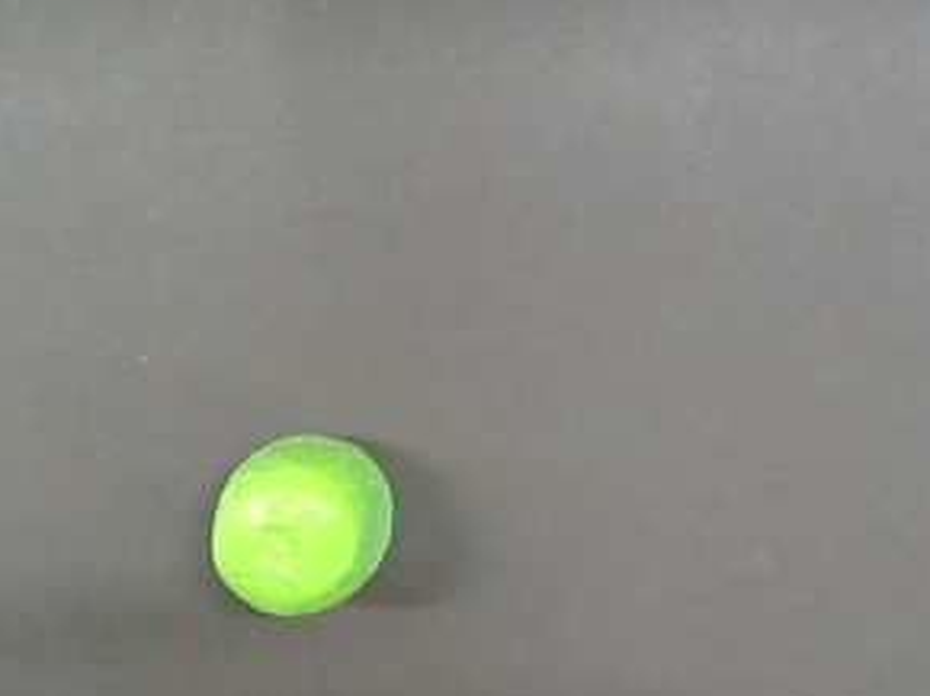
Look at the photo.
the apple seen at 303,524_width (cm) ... 8.0
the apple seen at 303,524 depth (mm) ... 497
